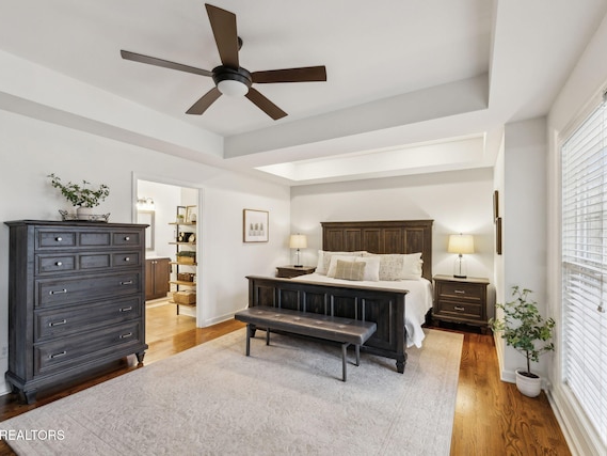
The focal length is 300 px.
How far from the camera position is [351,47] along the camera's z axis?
2.16 metres

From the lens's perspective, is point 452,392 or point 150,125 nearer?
point 452,392

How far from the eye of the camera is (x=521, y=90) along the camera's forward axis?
7.14ft

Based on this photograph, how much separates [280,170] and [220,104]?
2.44 m

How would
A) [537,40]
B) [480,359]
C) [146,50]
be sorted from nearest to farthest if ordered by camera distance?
[537,40] < [146,50] < [480,359]

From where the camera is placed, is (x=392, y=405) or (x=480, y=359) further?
(x=480, y=359)

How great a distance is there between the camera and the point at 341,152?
150 inches

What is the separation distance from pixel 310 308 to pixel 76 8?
3248 mm

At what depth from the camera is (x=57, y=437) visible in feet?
6.70

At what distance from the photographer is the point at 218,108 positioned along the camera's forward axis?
3.20 meters

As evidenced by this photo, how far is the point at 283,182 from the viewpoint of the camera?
5935 millimetres

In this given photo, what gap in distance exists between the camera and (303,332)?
2983mm

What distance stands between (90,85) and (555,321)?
446cm

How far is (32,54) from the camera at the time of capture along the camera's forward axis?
2328 millimetres

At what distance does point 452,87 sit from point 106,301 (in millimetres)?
3809

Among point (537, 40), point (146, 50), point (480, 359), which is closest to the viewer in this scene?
point (537, 40)

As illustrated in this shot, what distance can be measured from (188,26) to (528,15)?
1.94 meters

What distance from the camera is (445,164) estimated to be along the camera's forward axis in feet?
14.4

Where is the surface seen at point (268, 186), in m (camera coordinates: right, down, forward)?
(-0.68, -0.81, 5.85)

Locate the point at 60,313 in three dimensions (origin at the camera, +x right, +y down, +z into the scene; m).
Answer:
(-2.11, 0.74, 2.64)

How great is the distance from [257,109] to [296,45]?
115 centimetres

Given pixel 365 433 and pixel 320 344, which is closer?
pixel 365 433

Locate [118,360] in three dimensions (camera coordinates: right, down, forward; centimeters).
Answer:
(-199, 143, 326)
